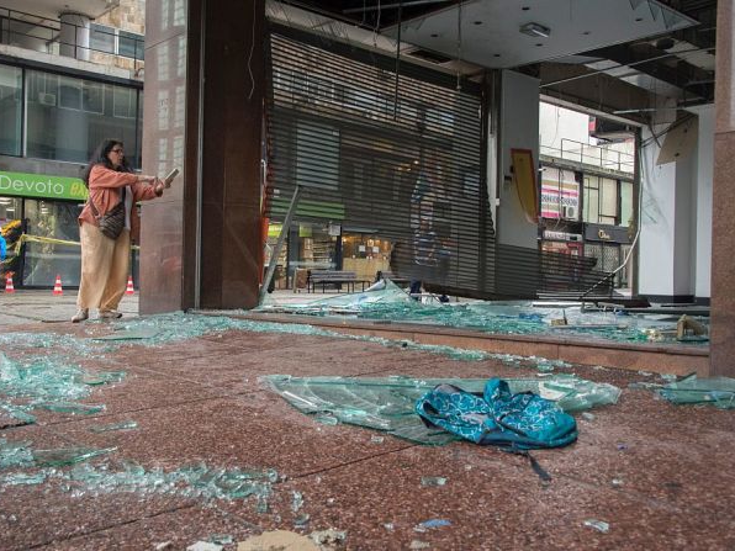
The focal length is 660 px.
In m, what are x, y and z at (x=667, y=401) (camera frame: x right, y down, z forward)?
(1.39, 0.58, 3.07)

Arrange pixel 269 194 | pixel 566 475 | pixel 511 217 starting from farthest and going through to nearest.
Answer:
1. pixel 511 217
2. pixel 269 194
3. pixel 566 475

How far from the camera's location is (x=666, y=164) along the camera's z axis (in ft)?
51.9

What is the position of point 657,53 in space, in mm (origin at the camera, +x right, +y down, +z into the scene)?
(5580, -4266, 12707)

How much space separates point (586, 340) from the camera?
435 centimetres

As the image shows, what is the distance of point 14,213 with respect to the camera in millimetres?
18615

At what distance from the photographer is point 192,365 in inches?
157

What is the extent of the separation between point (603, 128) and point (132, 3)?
15.5m

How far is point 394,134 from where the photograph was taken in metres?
10.3

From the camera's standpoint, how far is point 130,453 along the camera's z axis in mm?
2162

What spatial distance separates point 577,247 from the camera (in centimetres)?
3321

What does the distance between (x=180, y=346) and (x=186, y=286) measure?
2.81 m

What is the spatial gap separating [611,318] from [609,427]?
188 inches

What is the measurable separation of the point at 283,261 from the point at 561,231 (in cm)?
1588

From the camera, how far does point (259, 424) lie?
101 inches

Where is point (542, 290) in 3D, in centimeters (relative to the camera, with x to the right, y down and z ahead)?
(326, 28, 1232)

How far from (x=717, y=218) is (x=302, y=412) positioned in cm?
226

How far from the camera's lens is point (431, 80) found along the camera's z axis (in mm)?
11059

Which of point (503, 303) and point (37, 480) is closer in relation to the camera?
point (37, 480)

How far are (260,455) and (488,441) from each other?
0.79 m

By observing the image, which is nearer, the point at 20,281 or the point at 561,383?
the point at 561,383

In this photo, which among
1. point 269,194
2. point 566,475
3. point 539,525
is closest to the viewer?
point 539,525

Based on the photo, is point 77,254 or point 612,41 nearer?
point 612,41
